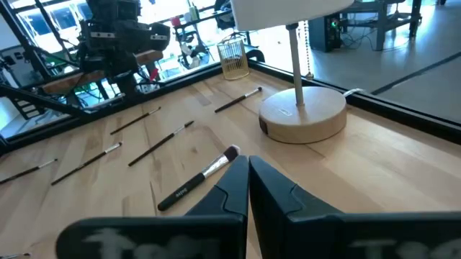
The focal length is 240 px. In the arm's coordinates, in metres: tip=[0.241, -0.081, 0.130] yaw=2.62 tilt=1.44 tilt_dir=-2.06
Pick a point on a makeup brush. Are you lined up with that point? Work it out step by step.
Makeup brush: pixel (184, 188)
Going straight down, the gripper lands: below the image
Offset right in the image: about -0.110 m
Offset up in the image: about 0.153 m
Image right, in the arm's axes = (cos(yaw), sin(yaw)) = (cos(2.62), sin(2.62)) = (-0.867, 0.498)
Image up, in the arm's axes = (-sin(yaw), cos(yaw)) = (-0.498, -0.867)
Move = offset right * image right + offset up * image up = -0.110 * (-0.867, 0.498) + 0.153 * (-0.498, -0.867) = (0.019, -0.187) m
Target = tip + move = (0.241, -0.081) + (0.019, -0.187) = (0.260, -0.268) m
Distance to move = sqrt(0.019^2 + (-0.187)^2) = 0.188 m
Lined up (within 0.02 m)? 0.188 >= 0.02, so no
